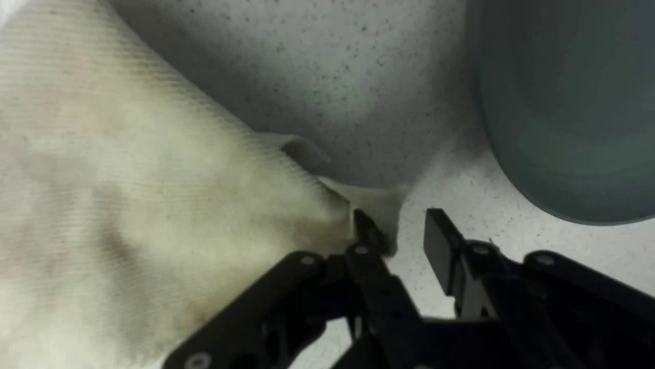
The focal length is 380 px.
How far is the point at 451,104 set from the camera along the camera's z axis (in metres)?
0.177

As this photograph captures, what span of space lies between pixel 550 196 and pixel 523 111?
4.3cm

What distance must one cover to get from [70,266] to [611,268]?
35.1cm

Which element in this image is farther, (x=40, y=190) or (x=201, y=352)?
(x=40, y=190)

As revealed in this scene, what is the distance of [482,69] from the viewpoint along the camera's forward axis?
159 mm

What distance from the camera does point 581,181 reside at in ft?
0.624

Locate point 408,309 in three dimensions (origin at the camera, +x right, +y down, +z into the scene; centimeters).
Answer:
(1.9, 3.0, 9.1)

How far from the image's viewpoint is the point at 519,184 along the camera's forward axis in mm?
170

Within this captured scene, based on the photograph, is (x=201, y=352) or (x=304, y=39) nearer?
(x=201, y=352)

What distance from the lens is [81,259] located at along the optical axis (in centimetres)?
14.3

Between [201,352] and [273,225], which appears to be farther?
[273,225]

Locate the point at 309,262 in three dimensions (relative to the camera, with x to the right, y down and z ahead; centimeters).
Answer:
(-0.6, 2.4, 11.9)

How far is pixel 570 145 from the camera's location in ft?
0.616

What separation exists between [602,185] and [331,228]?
5.76 inches

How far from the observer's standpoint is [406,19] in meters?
0.151

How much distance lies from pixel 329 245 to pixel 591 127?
14.7 centimetres

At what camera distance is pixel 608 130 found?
193 millimetres

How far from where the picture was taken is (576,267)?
0.115 metres

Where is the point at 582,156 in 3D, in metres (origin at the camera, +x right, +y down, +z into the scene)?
(0.129, -0.015, 0.191)

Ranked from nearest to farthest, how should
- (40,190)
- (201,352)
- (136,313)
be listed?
(201,352) → (40,190) → (136,313)

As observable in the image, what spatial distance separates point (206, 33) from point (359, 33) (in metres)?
0.058

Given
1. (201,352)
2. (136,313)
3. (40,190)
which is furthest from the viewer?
(136,313)

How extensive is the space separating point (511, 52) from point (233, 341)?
155mm
